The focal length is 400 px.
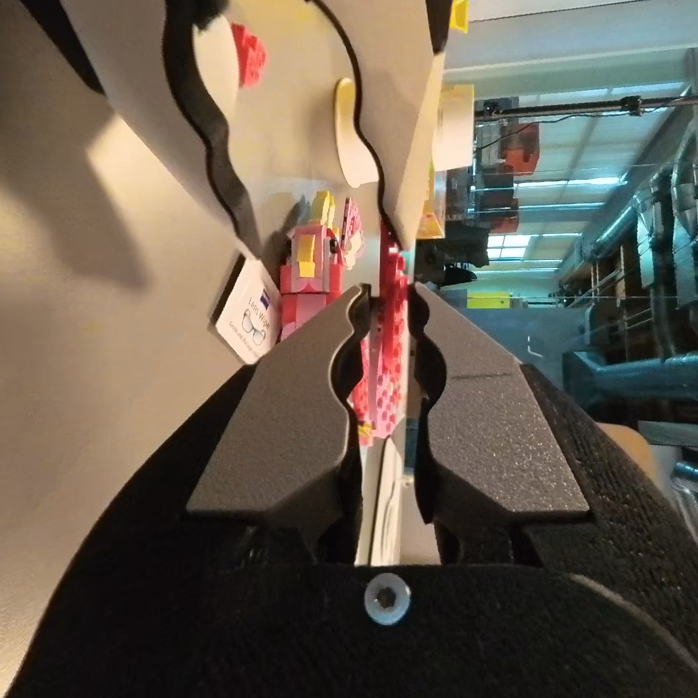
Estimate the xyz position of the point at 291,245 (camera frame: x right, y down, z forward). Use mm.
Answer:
(-32, -61, 234)

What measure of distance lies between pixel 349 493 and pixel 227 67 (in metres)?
0.144

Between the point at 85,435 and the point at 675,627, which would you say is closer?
the point at 675,627

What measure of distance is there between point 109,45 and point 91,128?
0.033 metres

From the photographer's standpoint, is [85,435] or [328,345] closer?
[328,345]

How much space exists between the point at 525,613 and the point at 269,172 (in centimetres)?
22.5

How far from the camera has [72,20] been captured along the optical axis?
0.094m

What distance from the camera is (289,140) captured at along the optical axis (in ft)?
0.792

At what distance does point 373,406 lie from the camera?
0.462 feet

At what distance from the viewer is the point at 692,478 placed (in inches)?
109.84

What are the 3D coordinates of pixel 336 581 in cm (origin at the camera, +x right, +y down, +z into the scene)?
(-0.1, 3.0, 5.4)

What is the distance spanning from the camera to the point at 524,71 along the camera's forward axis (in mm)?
2983

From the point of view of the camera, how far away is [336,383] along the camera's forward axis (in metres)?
0.095

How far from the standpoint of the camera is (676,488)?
299.8cm

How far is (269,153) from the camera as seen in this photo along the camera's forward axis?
220mm

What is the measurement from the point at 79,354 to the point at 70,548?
5.5cm

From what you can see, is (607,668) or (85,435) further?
(85,435)
